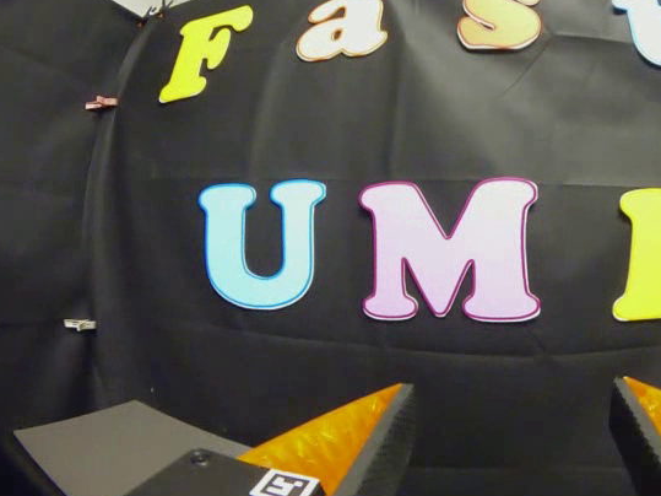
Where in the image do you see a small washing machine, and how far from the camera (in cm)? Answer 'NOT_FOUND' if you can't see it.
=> NOT_FOUND
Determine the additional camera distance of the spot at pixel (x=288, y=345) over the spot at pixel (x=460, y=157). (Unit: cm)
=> 13.0cm.
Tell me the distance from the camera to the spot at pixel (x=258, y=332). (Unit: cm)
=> Close to 92.4cm.
